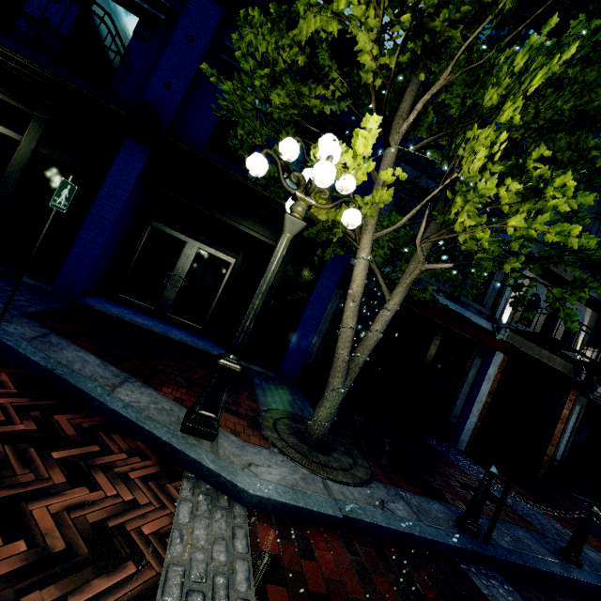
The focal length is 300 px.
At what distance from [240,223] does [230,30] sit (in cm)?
434

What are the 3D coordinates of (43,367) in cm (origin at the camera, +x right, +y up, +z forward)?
(-277, -72, 324)

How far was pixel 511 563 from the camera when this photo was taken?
3.57 m

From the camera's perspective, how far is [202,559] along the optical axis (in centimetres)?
203

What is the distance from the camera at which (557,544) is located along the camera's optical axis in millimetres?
4750

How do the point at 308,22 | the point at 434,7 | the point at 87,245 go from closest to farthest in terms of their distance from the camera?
the point at 434,7
the point at 308,22
the point at 87,245

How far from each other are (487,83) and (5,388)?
574cm

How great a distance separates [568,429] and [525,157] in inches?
436

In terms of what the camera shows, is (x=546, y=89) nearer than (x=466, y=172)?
No

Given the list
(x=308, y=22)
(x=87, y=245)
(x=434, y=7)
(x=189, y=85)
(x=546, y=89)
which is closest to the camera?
(x=434, y=7)

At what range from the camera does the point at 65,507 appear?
6.47 ft

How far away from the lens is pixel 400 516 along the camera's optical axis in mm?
3416

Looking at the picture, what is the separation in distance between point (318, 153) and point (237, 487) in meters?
3.32

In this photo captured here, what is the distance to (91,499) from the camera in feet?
6.93

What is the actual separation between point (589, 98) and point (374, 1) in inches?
113

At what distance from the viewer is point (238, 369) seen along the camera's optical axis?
3.30m

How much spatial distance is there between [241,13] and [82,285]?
552 cm

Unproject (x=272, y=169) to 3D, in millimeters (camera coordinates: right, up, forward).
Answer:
(-407, 1924, 4414)

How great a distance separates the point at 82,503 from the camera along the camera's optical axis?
205 centimetres

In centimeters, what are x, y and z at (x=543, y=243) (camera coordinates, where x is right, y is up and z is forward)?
(774, 181, 959)

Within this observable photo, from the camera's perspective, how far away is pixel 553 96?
3.67 metres

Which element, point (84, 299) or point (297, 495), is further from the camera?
point (84, 299)

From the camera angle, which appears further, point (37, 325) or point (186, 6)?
point (186, 6)
